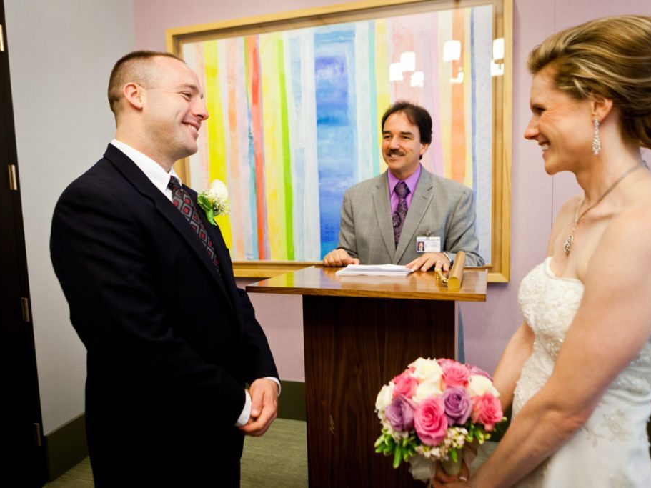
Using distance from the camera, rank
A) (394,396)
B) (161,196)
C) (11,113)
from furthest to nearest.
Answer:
(11,113) → (161,196) → (394,396)

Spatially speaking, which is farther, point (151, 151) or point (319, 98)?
point (319, 98)

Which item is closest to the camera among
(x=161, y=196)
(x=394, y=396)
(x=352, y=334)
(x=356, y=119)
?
(x=394, y=396)

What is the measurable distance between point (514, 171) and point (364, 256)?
3.99 feet

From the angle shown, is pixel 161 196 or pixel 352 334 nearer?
pixel 161 196

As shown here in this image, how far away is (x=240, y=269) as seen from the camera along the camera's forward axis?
385 centimetres

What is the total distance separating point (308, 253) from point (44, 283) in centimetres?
181

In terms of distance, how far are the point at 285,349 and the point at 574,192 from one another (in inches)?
96.1

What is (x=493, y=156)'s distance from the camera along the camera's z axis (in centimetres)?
315

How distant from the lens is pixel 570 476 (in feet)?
4.02

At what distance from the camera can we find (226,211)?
2.06 meters

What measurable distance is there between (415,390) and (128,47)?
3.89 metres

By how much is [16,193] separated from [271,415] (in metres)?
2.20

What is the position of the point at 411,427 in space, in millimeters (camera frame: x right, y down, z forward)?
(204, 433, 1092)

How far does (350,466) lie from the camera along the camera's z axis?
7.09ft

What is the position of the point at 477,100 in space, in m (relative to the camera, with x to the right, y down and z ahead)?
(1.04, -0.98, 3.15)

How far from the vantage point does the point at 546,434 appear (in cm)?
119

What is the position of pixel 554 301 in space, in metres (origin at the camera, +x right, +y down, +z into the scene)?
(0.63, 0.16, 1.27)

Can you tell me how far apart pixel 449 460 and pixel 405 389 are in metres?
0.24

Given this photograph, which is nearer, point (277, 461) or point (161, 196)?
point (161, 196)

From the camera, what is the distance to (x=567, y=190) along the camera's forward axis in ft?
10.1

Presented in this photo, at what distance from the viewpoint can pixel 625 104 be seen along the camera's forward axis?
3.90ft

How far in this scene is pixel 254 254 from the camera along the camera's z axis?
3820mm
